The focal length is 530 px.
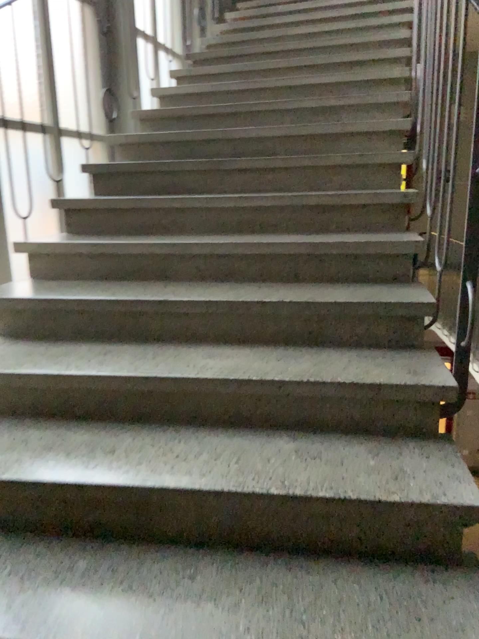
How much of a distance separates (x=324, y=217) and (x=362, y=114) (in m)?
1.03

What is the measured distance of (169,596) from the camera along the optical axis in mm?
1121

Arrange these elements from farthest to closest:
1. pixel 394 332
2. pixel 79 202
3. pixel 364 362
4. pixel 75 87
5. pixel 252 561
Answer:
pixel 75 87 > pixel 79 202 > pixel 394 332 > pixel 364 362 > pixel 252 561

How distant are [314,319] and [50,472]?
3.00ft

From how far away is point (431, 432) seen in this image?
1456 mm

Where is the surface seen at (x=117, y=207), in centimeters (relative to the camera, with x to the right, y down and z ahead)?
(-55, -48, 244)

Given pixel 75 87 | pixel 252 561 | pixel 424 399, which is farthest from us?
pixel 75 87

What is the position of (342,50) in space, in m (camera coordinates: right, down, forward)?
(0.70, -1.77, 3.61)

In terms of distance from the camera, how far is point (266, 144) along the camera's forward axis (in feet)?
9.16

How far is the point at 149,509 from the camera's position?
1303 millimetres

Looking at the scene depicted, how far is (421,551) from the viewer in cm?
121

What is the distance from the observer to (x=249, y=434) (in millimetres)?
1500

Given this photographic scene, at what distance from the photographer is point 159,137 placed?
3035 millimetres

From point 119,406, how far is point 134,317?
396 mm

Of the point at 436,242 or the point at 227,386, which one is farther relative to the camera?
the point at 436,242

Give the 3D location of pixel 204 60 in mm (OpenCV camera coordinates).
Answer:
(-247, -1843, 3898)

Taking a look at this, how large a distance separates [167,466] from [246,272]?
92 centimetres

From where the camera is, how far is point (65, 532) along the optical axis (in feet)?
4.39

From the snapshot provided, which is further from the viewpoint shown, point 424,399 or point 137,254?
point 137,254

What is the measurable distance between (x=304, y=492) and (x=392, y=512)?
0.65ft

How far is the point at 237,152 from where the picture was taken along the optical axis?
279 centimetres

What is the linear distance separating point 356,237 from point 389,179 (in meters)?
0.59

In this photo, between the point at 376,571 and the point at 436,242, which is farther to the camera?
the point at 436,242
